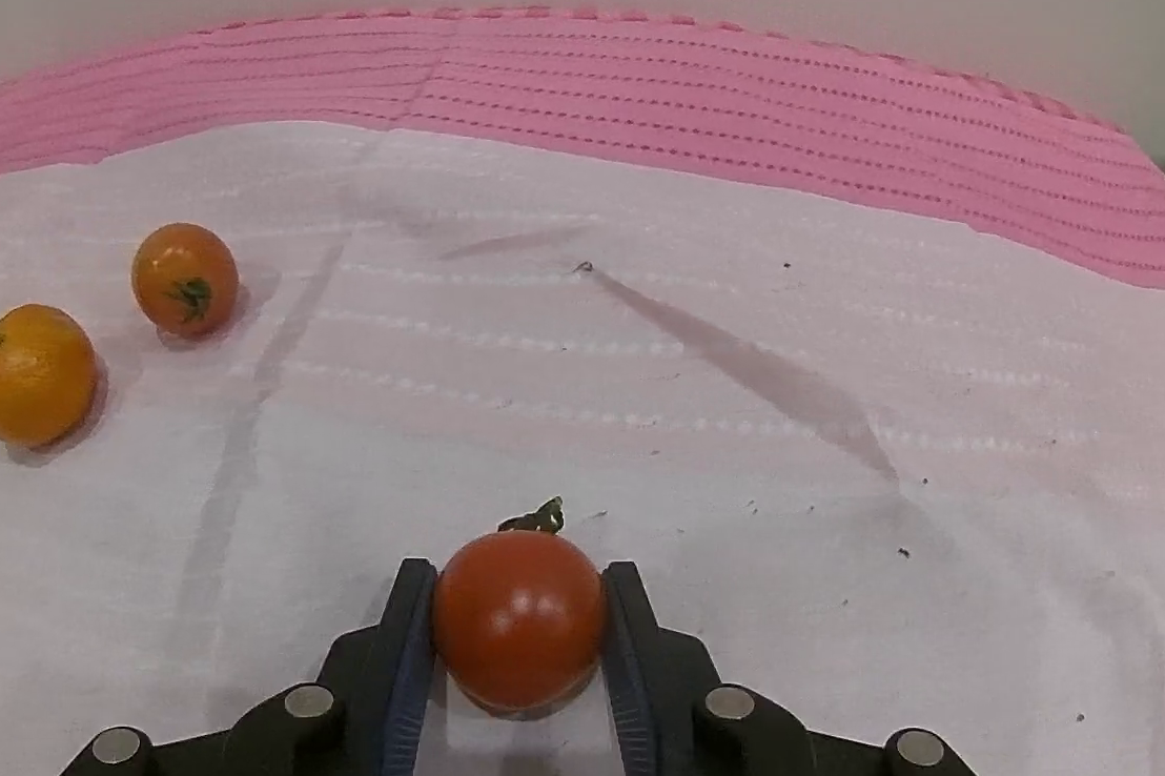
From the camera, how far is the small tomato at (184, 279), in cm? 15.0 cm.
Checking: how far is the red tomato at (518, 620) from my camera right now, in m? It's 0.098 m away.
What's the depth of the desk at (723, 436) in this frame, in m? About 0.141 m from the camera.
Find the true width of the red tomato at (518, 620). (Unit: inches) Looks like 1.2 in.
